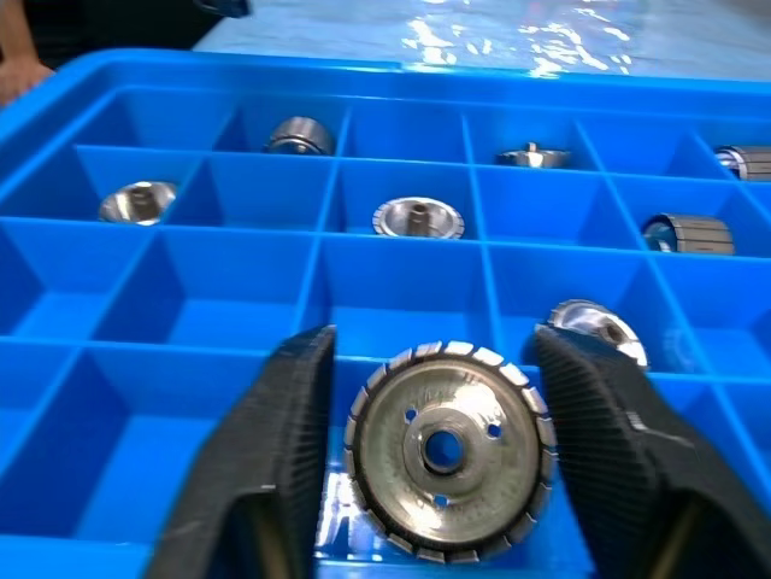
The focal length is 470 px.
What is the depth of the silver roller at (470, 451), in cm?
9.0
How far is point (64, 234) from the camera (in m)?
0.15
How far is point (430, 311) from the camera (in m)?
0.17
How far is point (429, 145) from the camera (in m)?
0.21
